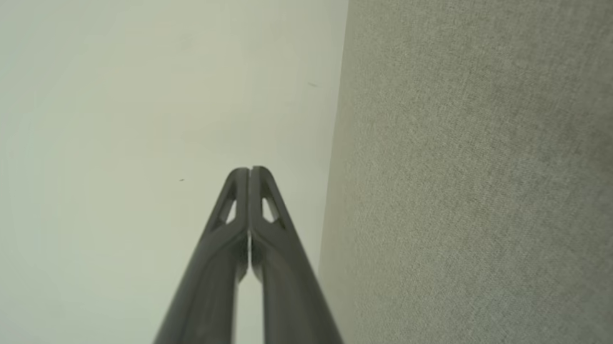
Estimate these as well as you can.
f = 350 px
In this picture, how far from the camera is pixel (x=478, y=236), in meters? Roughly 0.19 m.
Is it pixel (x=364, y=267) or pixel (x=430, y=253) that's farther from the camera? Pixel (x=364, y=267) is the more distant one.
How much depth separates pixel (x=591, y=171) from pixel (x=458, y=336), in meters? It's 0.08 m farther away.
Depth reading at pixel (x=386, y=302), in meters? Its depth is about 0.30 m.
Is pixel (x=504, y=179) nearer than 0.083 m to the camera or not? no
Please determine how far apart pixel (x=591, y=171) and pixel (x=430, y=253) are. I need it in meters. Roughly 0.11 m in a straight line.
